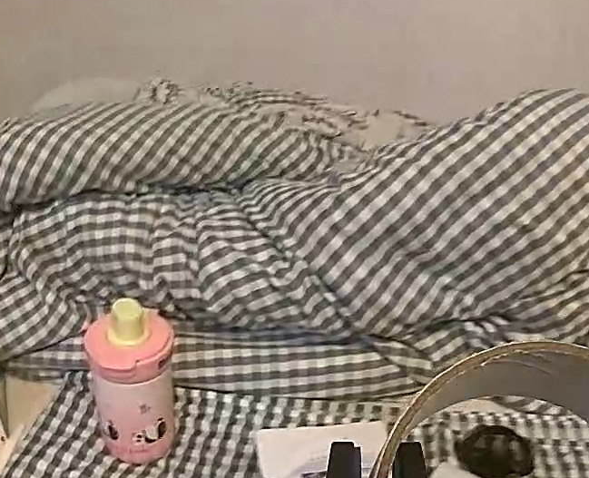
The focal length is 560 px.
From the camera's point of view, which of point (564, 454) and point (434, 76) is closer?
point (564, 454)

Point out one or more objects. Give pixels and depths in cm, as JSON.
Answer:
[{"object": "white printed pack", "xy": [302, 468], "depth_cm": 42.4}, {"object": "pale yellow cap", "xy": [128, 321], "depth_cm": 47.0}]

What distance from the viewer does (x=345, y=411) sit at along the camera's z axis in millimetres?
571

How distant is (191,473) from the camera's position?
49.9cm

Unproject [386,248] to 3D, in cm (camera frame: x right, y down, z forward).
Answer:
(8.7, 0.8, 52.9)

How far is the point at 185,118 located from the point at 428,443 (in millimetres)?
464

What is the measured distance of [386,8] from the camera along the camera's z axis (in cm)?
124.9

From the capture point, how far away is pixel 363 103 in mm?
1345

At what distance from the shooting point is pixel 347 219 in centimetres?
52.7

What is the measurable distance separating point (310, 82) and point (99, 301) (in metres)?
0.899

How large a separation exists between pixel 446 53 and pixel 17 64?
1.170 meters

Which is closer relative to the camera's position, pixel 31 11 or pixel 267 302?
pixel 267 302

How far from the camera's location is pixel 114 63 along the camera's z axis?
1.394 metres

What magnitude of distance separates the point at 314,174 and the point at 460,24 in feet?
2.494

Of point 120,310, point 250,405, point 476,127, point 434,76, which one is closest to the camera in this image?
point 120,310

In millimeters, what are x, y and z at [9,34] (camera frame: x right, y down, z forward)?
(-832, -611, 1397)

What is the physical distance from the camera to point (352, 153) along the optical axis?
0.758m

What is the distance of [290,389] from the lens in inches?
22.83
